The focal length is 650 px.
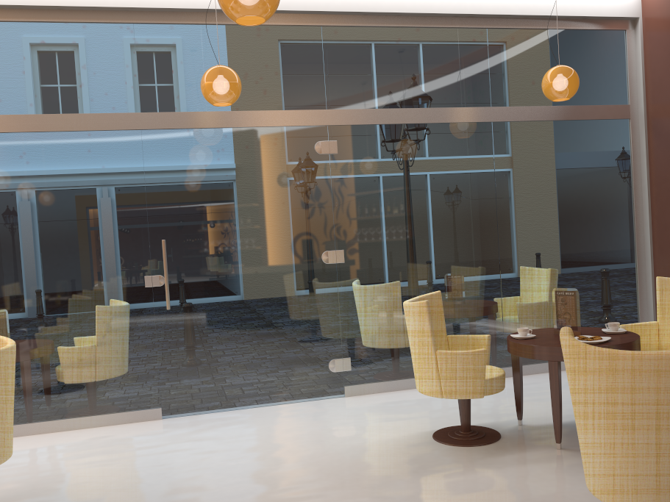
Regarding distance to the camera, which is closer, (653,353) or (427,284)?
(653,353)

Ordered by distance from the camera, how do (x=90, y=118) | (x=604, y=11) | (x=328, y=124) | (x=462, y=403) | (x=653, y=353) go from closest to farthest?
(x=653, y=353) < (x=462, y=403) < (x=90, y=118) < (x=328, y=124) < (x=604, y=11)

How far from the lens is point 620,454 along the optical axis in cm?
246

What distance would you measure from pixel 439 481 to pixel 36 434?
3456 millimetres

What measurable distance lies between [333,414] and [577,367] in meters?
3.14

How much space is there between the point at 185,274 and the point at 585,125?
4197mm

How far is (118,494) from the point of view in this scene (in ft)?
12.9

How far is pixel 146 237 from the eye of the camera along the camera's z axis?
5579 millimetres

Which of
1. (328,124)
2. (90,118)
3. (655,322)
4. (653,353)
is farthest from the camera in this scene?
(328,124)

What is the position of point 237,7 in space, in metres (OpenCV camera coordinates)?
(-0.44, -1.10, 2.96)

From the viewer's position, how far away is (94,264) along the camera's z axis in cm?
548

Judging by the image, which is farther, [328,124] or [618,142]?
[618,142]

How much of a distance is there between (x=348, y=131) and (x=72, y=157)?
2.40 m

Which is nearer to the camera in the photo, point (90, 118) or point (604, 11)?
point (90, 118)

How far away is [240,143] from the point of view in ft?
18.9

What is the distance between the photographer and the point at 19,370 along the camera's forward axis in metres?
5.34

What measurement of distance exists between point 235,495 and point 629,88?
5.56 m

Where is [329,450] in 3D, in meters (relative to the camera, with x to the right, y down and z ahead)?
(-0.04, 1.39, 4.51)

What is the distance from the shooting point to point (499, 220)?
6377 millimetres

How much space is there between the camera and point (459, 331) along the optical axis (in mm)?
6279

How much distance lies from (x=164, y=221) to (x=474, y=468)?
10.7 ft

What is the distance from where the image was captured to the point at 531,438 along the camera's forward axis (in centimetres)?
450

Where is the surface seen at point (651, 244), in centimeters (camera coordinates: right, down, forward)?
(323, -7, 669)
